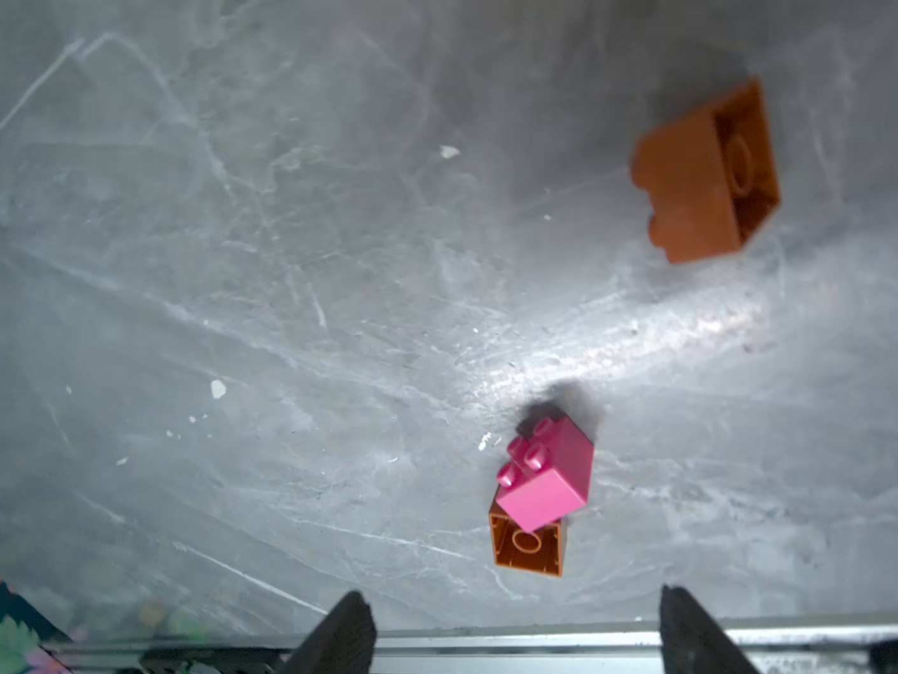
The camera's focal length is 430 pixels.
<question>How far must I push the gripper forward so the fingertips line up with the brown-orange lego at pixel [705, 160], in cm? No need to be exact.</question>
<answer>5 cm</answer>
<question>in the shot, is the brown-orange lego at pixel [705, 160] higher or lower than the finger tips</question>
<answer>higher</answer>
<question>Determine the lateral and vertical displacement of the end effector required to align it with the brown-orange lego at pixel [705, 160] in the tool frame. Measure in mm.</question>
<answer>right by 43 mm, up by 84 mm</answer>
